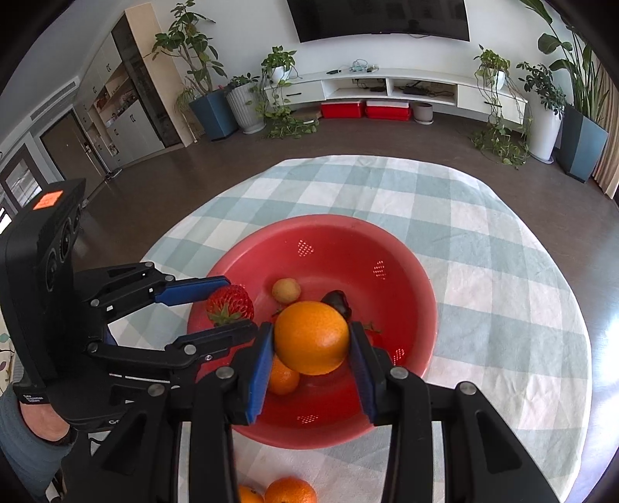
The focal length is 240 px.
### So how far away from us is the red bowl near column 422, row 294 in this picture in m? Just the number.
0.155

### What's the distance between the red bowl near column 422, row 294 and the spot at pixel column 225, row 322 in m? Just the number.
0.137

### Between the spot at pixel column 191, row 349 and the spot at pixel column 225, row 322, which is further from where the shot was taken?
spot at pixel column 225, row 322

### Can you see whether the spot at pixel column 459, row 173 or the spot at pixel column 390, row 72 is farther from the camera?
spot at pixel column 390, row 72

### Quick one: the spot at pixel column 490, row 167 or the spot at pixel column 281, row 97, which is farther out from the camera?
spot at pixel column 281, row 97

